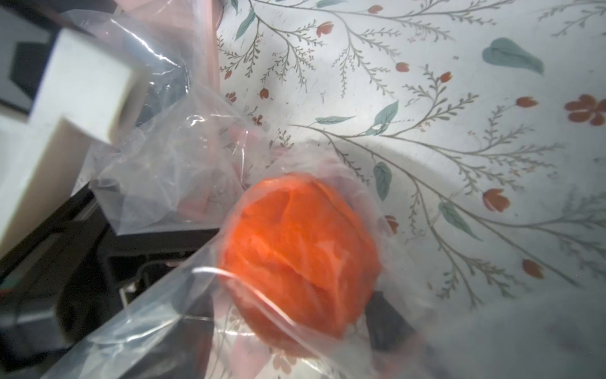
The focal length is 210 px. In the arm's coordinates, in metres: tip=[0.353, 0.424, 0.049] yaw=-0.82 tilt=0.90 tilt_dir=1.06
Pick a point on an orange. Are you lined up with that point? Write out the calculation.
Orange: at (298, 263)
Going straight down, the gripper lands at: (315, 300)
Offset right in the image ≈ 0.009 m, after correcting for the viewing angle (in raw pixels, the point is left of the landing spot)
Offset up in the image ≈ 0.016 m
Image right, in the arm's axes = (cos(yaw), sin(yaw)) = (cos(-0.82), sin(-0.82)) = (0.682, -0.731)
Image up, in the arm's axes = (-sin(yaw), cos(yaw)) = (0.731, 0.682)
Move = offset right × image right + offset up × image up = 0.009 × (0.682, -0.731) + 0.016 × (0.731, 0.682) = (0.018, 0.004) m
Goal = tip + move = (0.353, 0.424) + (0.018, 0.004) = (0.371, 0.428) m
Distance to move = √(0.018² + 0.004²) = 0.018 m
Lined up (within 0.02 m)? 0.018 < 0.02, so yes
